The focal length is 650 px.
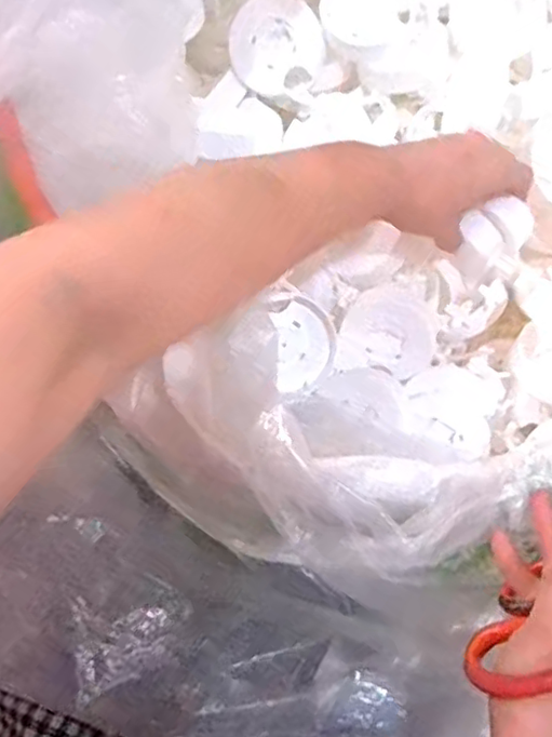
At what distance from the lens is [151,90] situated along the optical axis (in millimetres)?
419

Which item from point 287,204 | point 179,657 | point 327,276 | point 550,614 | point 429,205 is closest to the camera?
point 550,614

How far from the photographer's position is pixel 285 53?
20.12 inches

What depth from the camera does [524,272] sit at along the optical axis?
0.54 m

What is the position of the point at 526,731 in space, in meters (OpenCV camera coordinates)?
(0.109, 0.158, 0.276)

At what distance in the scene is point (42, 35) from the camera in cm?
36.2

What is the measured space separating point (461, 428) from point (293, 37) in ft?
1.07

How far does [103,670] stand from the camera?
1.183 ft

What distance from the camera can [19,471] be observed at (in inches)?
10.30

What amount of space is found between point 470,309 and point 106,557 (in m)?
0.34

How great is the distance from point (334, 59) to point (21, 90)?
10.27 inches

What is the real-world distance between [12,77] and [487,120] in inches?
13.91

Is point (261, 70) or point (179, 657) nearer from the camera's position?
point (179, 657)

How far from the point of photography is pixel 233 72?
523 millimetres

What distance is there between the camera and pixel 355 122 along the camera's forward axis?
50.8 cm

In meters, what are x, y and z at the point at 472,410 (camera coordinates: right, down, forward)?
(0.150, 0.032, 0.487)

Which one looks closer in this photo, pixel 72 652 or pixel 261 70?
pixel 72 652

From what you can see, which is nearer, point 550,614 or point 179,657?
point 550,614

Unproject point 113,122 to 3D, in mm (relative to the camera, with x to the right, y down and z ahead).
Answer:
(-98, -149, 408)

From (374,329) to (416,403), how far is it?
0.218ft

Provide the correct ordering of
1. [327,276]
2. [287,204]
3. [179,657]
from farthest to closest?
1. [327,276]
2. [179,657]
3. [287,204]

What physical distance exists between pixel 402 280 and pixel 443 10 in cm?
21.2

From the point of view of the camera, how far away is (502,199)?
45.6 cm
